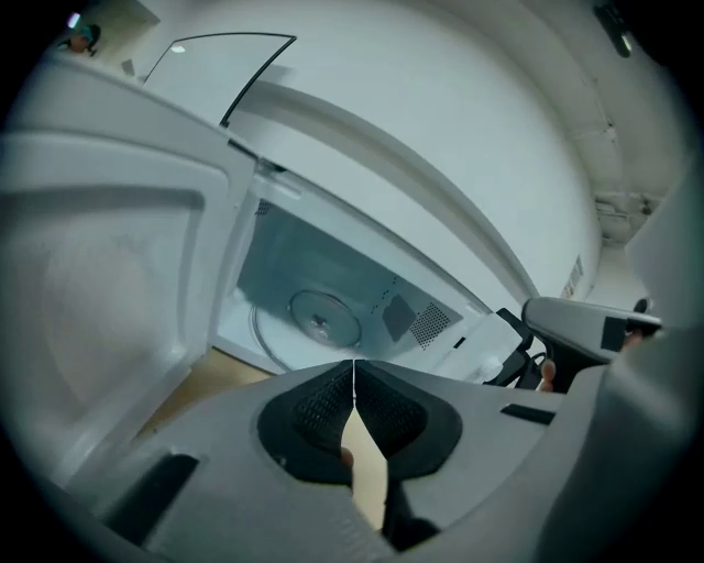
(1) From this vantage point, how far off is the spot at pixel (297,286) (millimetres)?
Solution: Around 415 millimetres.
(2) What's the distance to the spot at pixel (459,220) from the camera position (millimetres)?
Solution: It's roughly 148 millimetres from the lens.
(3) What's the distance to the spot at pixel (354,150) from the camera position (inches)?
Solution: 4.6 inches.
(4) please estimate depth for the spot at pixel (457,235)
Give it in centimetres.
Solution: Its depth is about 15.3 centimetres.
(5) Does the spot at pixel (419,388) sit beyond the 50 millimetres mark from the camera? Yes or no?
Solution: Yes
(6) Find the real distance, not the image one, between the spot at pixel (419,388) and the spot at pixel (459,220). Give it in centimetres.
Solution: It's about 15.9 centimetres.
